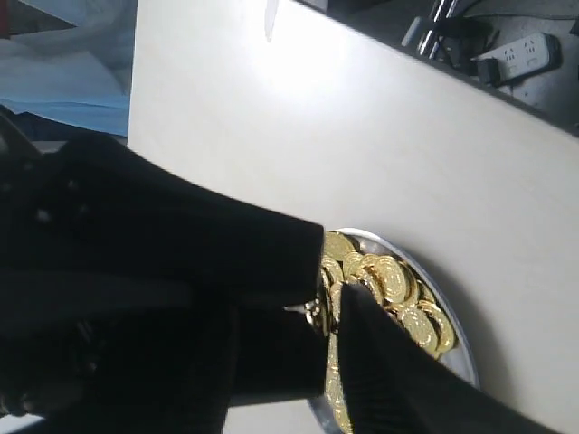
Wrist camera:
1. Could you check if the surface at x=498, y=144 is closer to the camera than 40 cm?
yes
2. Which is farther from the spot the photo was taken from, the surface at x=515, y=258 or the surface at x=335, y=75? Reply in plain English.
Ranking the surface at x=515, y=258 and the surface at x=335, y=75 by depth, the farther comes out as the surface at x=335, y=75.
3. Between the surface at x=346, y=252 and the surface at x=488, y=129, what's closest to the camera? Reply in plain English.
Between the surface at x=488, y=129 and the surface at x=346, y=252, the nearer to the camera turns out to be the surface at x=488, y=129.
